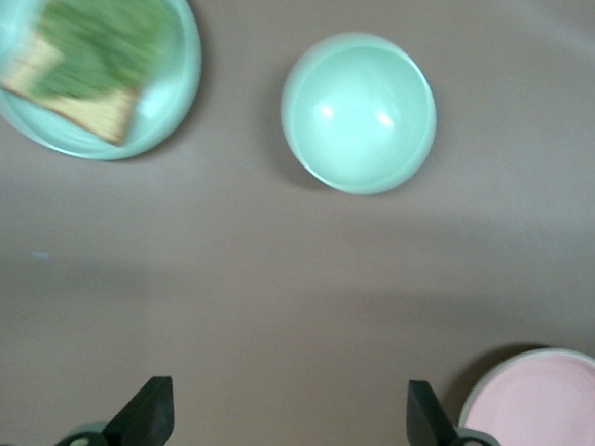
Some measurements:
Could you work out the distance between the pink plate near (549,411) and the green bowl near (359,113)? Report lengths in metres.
About 0.401 m
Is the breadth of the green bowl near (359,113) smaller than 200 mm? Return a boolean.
True
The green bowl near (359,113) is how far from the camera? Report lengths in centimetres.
About 40.0 cm
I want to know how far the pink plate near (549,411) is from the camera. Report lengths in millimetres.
About 458 mm
